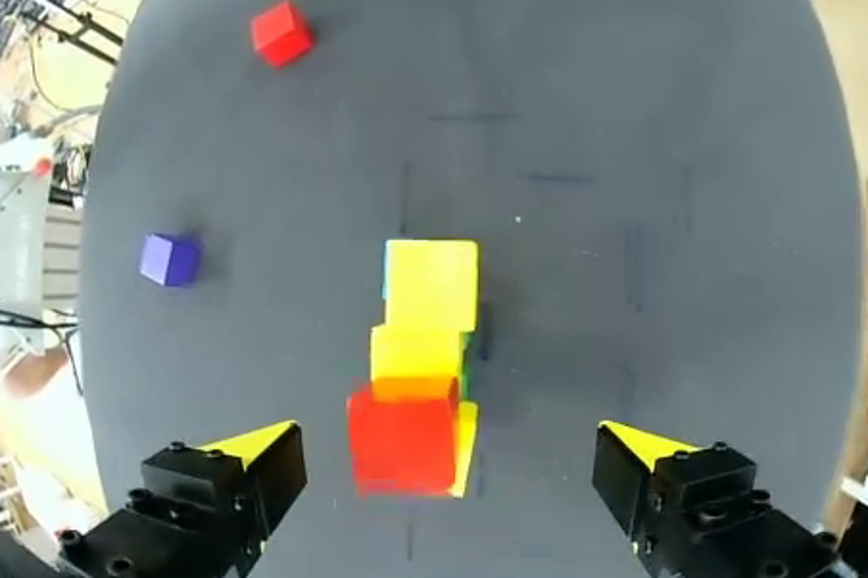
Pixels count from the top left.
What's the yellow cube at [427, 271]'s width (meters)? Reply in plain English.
Side to side, the width of the yellow cube at [427, 271] is about 0.031 m.
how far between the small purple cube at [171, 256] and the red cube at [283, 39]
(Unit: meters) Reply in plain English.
The segment joining the small purple cube at [171, 256] and the red cube at [283, 39] has a length of 0.157 m.
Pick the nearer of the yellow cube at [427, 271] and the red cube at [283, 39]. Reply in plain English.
The nearer to the camera, of the yellow cube at [427, 271] and the red cube at [283, 39], is the yellow cube.
